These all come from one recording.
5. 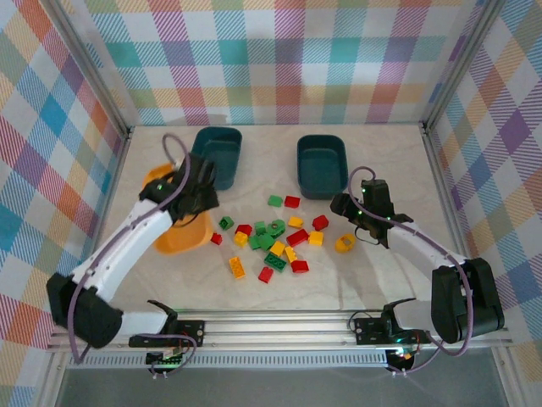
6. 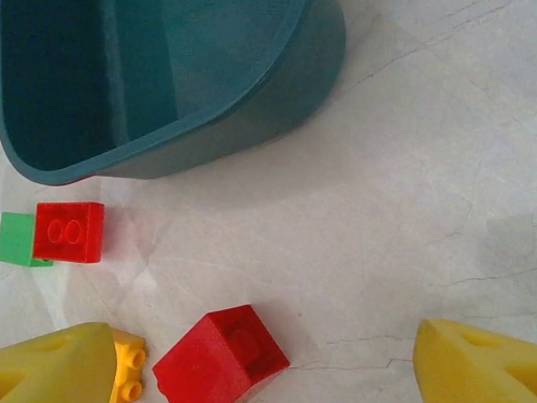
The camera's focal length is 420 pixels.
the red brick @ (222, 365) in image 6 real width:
31 mm.
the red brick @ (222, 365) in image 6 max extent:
48 mm.
